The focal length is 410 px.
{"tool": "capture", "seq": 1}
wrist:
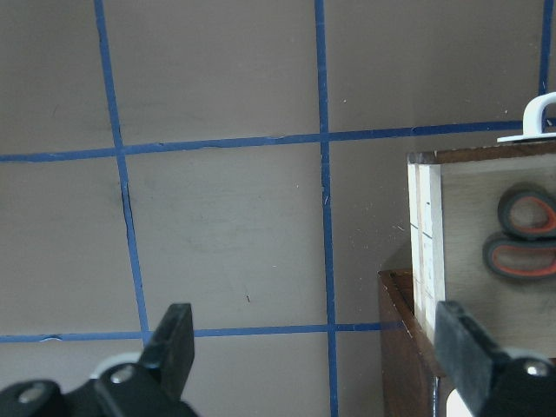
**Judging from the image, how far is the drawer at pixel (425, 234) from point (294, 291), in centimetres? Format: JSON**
{"answer_cm": 22.5}

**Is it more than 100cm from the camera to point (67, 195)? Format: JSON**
{"answer": false}

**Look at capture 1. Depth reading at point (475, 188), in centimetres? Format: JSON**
{"answer_cm": 35.2}

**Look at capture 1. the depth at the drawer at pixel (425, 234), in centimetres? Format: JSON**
{"answer_cm": 32.0}

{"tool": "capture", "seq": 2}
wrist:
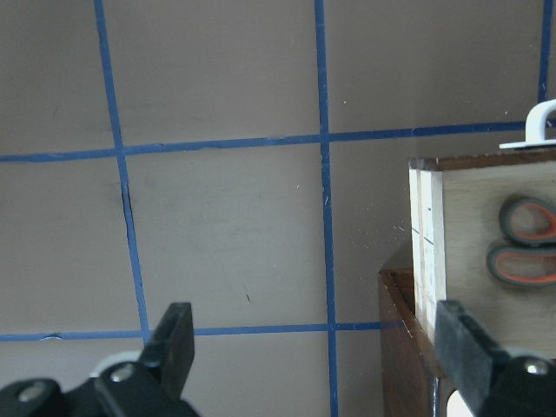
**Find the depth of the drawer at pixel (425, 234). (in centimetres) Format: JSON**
{"answer_cm": 32.2}

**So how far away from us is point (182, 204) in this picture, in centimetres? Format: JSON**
{"answer_cm": 48.9}

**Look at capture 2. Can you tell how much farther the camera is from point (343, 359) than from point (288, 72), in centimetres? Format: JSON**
{"answer_cm": 7.1}

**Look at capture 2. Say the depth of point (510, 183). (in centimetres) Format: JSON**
{"answer_cm": 35.1}

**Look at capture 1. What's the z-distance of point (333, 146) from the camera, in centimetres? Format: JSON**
{"answer_cm": 46.7}

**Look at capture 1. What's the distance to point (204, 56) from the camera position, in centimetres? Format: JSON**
{"answer_cm": 45.3}

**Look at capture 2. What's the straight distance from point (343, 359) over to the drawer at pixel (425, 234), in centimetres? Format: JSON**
{"answer_cm": 26.8}

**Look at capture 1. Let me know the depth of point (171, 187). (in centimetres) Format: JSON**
{"answer_cm": 48.5}

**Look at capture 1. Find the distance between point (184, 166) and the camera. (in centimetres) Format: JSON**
{"answer_cm": 47.9}

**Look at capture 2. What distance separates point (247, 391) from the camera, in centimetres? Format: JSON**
{"answer_cm": 53.8}

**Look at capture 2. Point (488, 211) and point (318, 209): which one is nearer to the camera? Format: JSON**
{"answer": "point (488, 211)"}

